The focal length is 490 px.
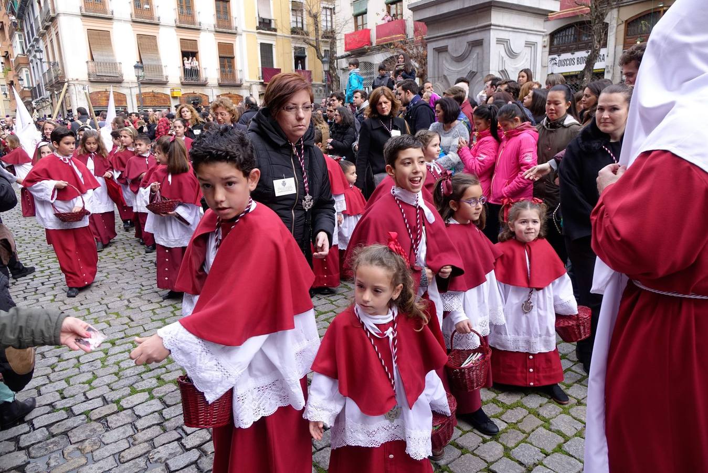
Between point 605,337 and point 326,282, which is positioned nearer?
point 605,337

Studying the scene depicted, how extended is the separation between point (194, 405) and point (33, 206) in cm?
665

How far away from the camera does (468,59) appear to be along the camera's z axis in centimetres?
973

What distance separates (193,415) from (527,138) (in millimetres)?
4186

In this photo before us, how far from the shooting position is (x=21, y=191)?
23.5 feet

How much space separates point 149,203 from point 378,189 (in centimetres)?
371

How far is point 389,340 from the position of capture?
242cm

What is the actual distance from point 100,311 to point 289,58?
143 ft

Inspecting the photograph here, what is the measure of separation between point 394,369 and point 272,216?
0.97 meters

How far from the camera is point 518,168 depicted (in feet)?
16.8

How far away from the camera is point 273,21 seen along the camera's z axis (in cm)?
4384

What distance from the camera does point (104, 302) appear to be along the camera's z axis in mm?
6105

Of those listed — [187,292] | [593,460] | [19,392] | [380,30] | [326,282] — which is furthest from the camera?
[380,30]

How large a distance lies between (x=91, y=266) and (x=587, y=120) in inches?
256

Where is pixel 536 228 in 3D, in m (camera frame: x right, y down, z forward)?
(1.36, -0.06, 3.65)

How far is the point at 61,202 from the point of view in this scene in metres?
6.36

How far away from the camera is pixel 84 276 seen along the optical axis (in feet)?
21.4

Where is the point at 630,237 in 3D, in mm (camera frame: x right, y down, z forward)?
(955, 5, 1690)

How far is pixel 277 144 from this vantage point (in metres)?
3.12

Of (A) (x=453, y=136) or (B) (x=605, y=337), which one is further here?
(A) (x=453, y=136)

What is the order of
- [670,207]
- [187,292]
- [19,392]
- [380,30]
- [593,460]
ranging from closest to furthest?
1. [670,207]
2. [593,460]
3. [187,292]
4. [19,392]
5. [380,30]

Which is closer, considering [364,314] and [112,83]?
[364,314]

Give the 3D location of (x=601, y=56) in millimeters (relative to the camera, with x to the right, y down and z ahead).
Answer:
(11293, -8195, 22281)
